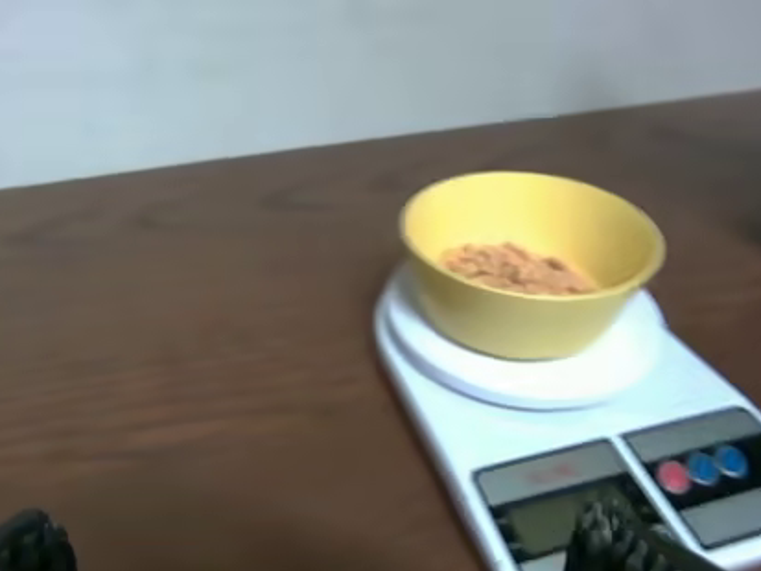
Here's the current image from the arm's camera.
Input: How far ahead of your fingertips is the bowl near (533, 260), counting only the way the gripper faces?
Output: roughly 0.240 m
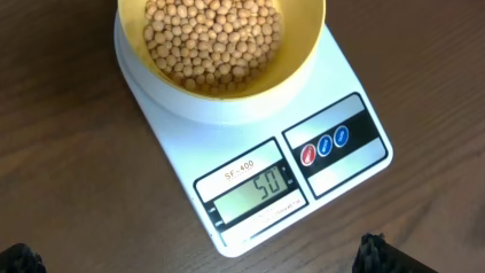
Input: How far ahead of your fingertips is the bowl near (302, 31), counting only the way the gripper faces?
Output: roughly 0.160 m
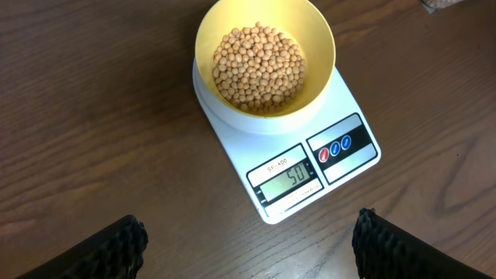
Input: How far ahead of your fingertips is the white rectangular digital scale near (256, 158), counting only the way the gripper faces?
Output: roughly 0.153 m
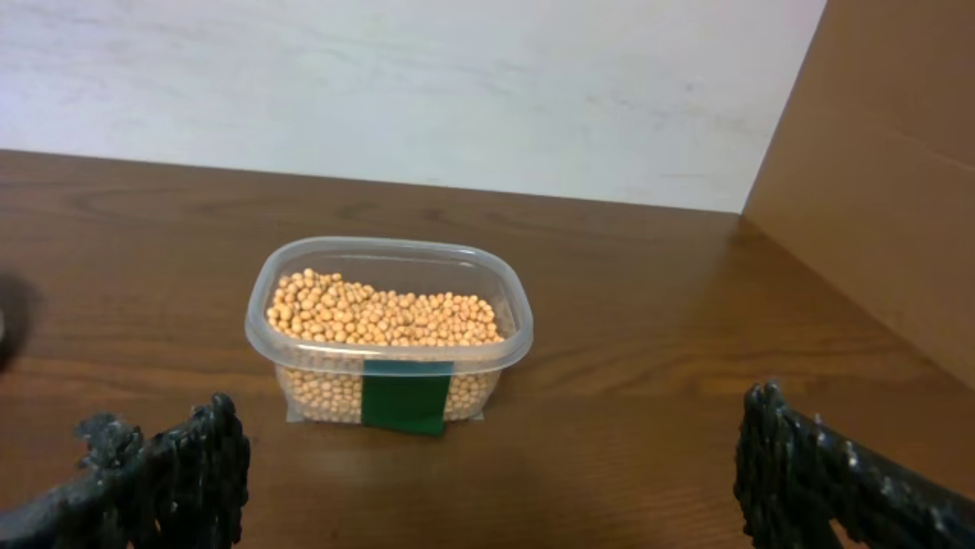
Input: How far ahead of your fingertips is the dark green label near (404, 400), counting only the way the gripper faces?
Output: roughly 0.149 m
